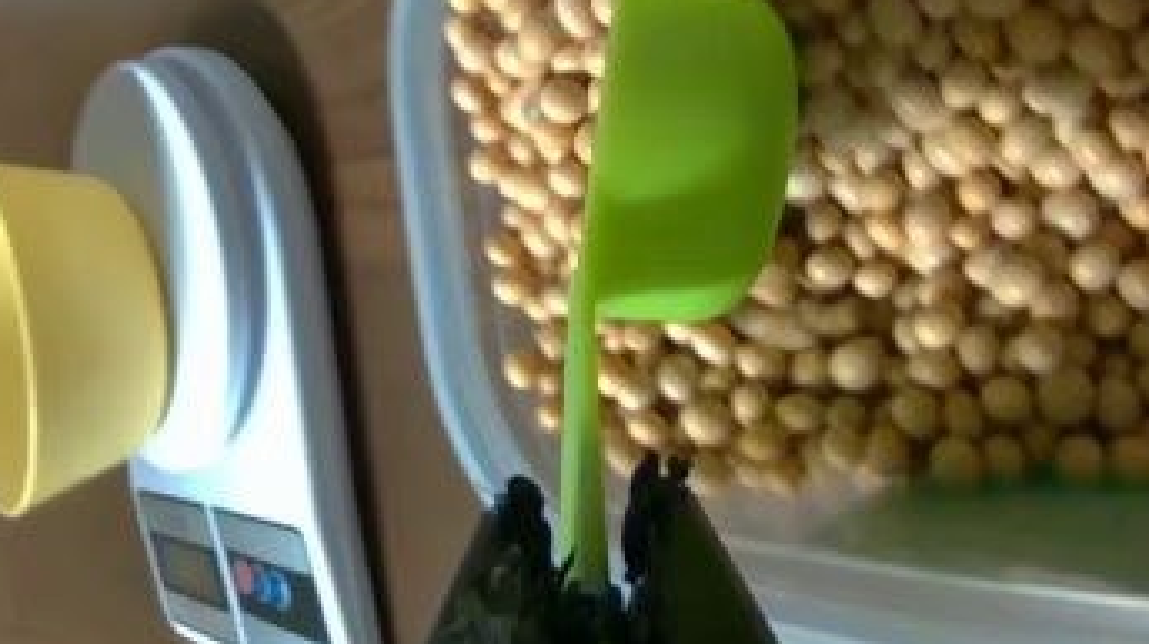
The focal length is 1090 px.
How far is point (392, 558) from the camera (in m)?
0.331
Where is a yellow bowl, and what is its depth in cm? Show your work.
Location: (55, 335)
Edge pixels: (25, 169), (81, 478)
Size in the image = √((81 - 25)² + (478 - 169)²) = 314 px
Physical size ≈ 9.9 cm
Distance = focal length · physical size / size in the image = 1090 · 9.9 / 314 = 34.4 cm
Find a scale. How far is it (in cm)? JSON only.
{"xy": [242, 462], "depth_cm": 35.6}
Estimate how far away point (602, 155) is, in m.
0.118
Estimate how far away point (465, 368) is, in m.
0.175
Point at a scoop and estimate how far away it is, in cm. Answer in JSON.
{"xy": [693, 128], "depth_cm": 12.1}
